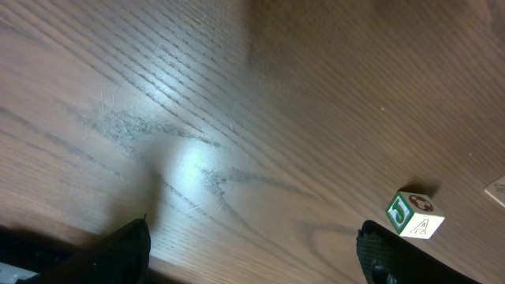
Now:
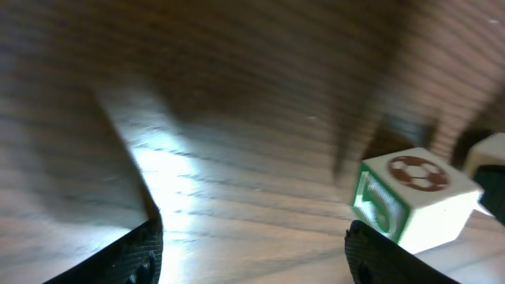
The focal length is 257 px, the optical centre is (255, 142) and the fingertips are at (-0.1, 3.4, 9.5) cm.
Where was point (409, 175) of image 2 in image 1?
[417, 203]
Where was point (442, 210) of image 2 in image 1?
[427, 219]
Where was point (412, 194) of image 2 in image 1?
[416, 209]
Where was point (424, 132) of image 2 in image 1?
[430, 189]
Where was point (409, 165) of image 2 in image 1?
[418, 199]
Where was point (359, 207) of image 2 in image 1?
[389, 212]
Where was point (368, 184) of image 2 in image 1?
[398, 202]
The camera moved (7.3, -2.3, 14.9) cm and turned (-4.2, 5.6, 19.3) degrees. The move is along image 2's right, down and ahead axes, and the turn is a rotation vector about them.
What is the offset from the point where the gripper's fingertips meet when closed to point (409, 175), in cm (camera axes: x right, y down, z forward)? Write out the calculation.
Match in image 1: (417, 203)
Lens distortion: small
Corrected for the turn = (417, 203) rotated by (4.2, -5.6, -19.3) degrees = (390, 132)
Disparity in y = 132 - 175 = -43 px
Pixels from centre = 132 - 142 = -10 px
Depth = (focal length * move down - pixels from centre * move ahead) / disparity = (257 * (-2.3) - (-10) * 14.9) / (-43) = (-591.1 - (-149)) / (-43) = -442.1 / (-43) = 10.3 cm
Right of the camera = (x - centre x) * depth / focal length = (409 - 255) * 10.3 / 257 = 6.2 cm
Down from the camera = (y - centre y) * depth / focal length = (175 - 142) * 10.3 / 257 = 1.3 cm
Offset = (right, down, depth) - fingertips = (6.2, 1.3, 10.3) - (-0.1, 3.4, 9.5) = (6.3, -2.1, 0.8) cm
Between the fingers? no
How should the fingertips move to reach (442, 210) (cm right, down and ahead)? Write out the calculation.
Match in image 1: (427, 219)
Lens distortion: small
Corrected for the turn = (427, 219) rotated by (4.2, -5.6, -19.3) degrees = (403, 143)
Disparity in y = 143 - 210 = -67 px
Pixels from centre = 143 - 142 = 1 px
Depth = (focal length * move down - pixels from centre * move ahead) / disparity = (257 * (-2.3) - 1 * 14.9) / (-67) = (-591.1 - 14.9) / (-67) = -606 / (-67) = 9.0 cm
Right of the camera = (x - centre x) * depth / focal length = (442 - 255) * 9.0 / 257 = 6.5 cm
Down from the camera = (y - centre y) * depth / focal length = (210 - 142) * 9.0 / 257 = 2.4 cm
Offset = (right, down, depth) - fingertips = (6.5, 2.4, 9.0) - (-0.1, 3.4, 9.5) = (6.6, -1.0, -0.5) cm
Between the fingers? no
